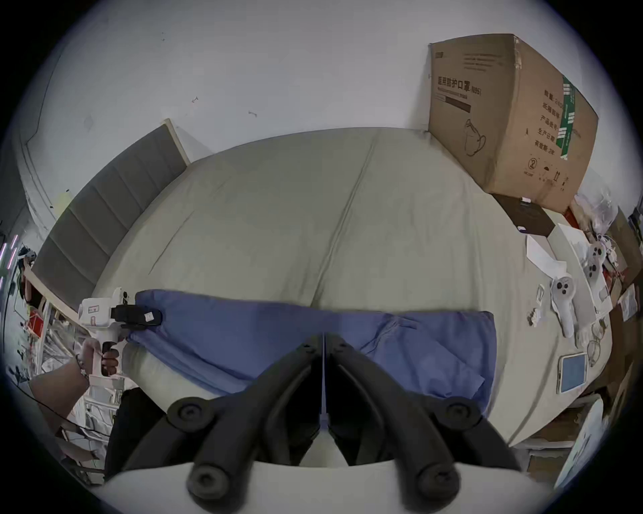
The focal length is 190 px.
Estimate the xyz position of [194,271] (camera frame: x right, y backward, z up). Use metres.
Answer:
(-0.281, -0.359, -0.031)

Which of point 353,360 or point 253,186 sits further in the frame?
point 253,186

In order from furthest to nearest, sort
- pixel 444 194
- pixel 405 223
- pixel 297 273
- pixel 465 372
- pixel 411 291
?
pixel 444 194 → pixel 405 223 → pixel 297 273 → pixel 411 291 → pixel 465 372

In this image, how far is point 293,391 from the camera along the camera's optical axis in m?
0.062

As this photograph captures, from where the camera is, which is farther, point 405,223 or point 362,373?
point 405,223

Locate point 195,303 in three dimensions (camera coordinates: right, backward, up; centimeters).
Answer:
(-24.1, -30.6, -8.8)

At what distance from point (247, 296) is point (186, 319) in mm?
136

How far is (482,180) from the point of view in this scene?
1.337 feet

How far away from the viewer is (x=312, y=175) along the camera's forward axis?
0.520 m

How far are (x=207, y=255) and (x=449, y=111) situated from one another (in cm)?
97.1

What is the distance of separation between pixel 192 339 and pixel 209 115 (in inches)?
46.20

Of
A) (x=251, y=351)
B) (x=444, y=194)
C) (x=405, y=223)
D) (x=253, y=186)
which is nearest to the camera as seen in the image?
(x=251, y=351)

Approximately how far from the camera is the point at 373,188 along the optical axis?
43.9 cm

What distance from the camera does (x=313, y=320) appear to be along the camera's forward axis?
256 millimetres

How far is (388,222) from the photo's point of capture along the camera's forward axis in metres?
0.361

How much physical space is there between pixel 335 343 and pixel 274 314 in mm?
199

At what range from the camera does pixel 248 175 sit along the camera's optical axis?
600 mm

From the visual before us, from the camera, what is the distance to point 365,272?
0.300 meters

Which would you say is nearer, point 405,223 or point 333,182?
point 405,223

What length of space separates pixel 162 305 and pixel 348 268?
0.399 meters

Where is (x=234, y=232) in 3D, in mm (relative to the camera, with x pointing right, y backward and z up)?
(-203, -413, 59)

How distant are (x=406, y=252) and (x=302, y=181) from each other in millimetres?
342

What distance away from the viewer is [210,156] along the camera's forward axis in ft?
3.077
